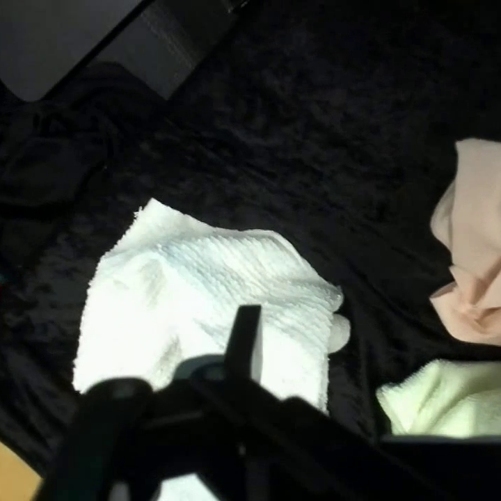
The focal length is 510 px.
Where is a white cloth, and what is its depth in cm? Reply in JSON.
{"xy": [149, 293], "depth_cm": 31.3}
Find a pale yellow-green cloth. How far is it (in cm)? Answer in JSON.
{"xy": [462, 399], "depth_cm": 31.5}
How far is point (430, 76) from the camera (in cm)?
29.1
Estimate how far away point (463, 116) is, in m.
0.29
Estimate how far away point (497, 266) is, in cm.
28.4
